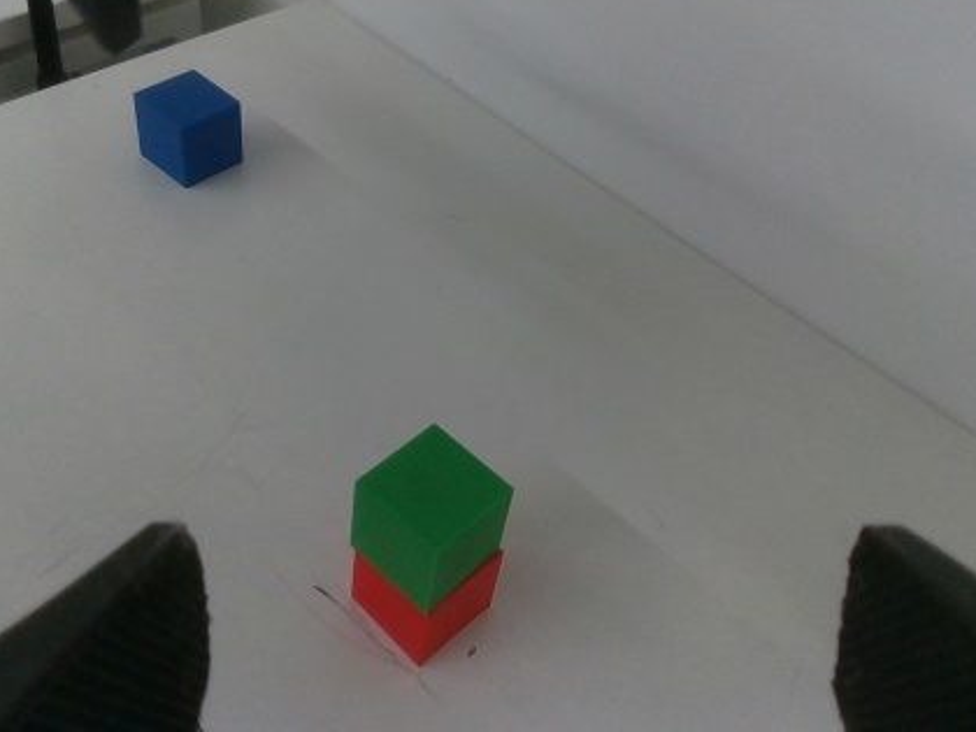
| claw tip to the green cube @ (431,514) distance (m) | 0.32 |
